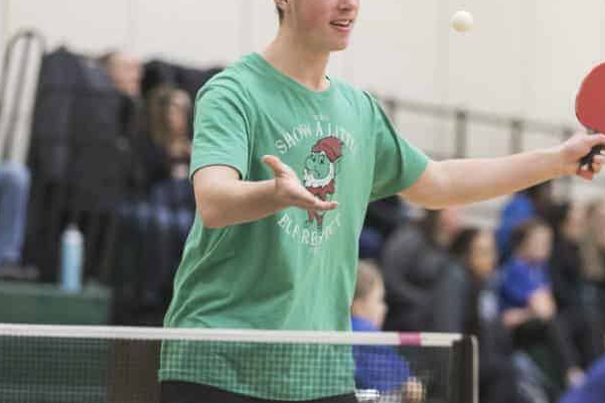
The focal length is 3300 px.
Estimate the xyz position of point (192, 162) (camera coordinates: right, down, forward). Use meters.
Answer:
(-0.22, -0.08, 6.62)

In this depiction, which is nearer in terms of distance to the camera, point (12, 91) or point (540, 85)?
point (12, 91)

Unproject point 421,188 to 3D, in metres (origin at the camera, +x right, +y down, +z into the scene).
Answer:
(0.28, -0.03, 7.83)

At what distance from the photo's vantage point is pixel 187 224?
17.7 metres

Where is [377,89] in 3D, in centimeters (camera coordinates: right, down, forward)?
(55, -83, 2446)

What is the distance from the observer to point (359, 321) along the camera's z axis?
13.3m

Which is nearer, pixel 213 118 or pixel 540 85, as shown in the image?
pixel 213 118

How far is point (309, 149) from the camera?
7.03 m

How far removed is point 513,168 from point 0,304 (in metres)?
8.94

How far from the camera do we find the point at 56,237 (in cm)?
1809

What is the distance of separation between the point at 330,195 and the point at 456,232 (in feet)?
43.2

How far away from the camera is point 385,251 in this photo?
62.6ft

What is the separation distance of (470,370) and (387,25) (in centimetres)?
1864

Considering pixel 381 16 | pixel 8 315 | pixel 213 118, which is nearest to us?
pixel 213 118

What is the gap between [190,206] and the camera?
708 inches

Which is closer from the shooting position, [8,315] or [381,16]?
[8,315]

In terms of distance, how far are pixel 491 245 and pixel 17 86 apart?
302 centimetres

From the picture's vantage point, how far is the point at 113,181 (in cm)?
1837

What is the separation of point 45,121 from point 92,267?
34.0 inches

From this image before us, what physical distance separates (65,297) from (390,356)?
8.29 m

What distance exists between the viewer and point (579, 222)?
2297 centimetres

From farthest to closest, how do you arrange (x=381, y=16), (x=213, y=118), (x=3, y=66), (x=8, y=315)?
(x=381, y=16), (x=3, y=66), (x=8, y=315), (x=213, y=118)

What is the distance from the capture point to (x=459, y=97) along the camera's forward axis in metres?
25.8
